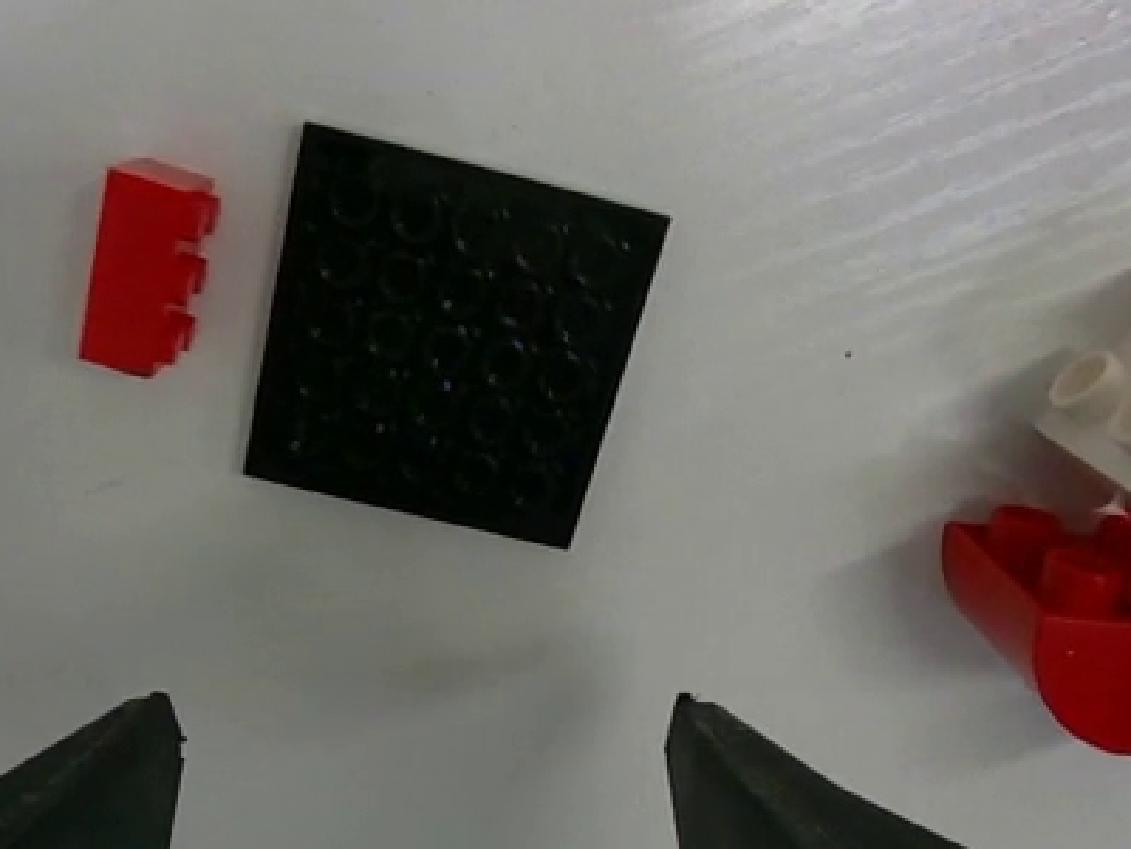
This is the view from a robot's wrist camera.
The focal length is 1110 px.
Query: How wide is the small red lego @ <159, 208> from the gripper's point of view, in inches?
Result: about 0.6 inches
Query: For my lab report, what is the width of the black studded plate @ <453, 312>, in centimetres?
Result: about 4.8 centimetres
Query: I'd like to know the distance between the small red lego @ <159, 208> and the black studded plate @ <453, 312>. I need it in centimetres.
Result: about 3.9 centimetres
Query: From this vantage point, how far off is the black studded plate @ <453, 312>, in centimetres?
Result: about 14.6 centimetres
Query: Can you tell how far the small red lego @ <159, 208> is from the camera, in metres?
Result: about 0.131 metres
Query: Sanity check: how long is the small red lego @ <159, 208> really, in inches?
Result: about 1.0 inches
